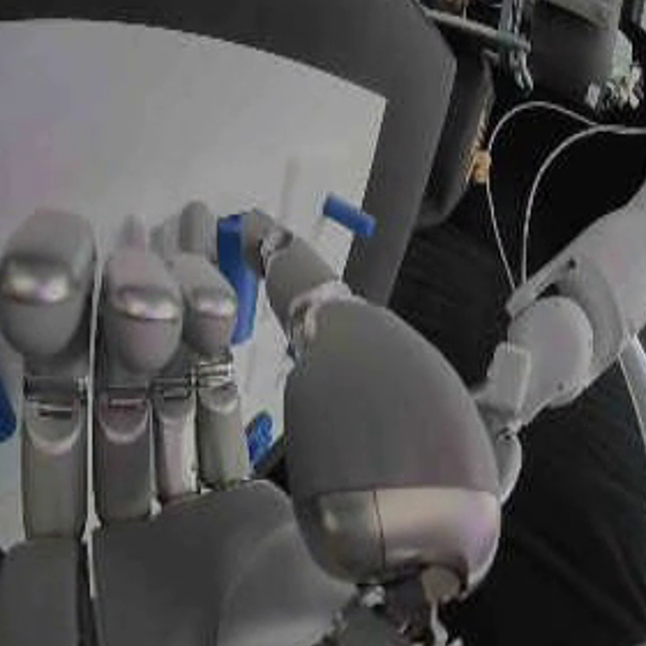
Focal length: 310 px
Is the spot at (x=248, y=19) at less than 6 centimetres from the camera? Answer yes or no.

no

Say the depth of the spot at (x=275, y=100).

15.7 centimetres

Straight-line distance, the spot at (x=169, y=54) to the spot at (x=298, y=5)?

9.3 centimetres

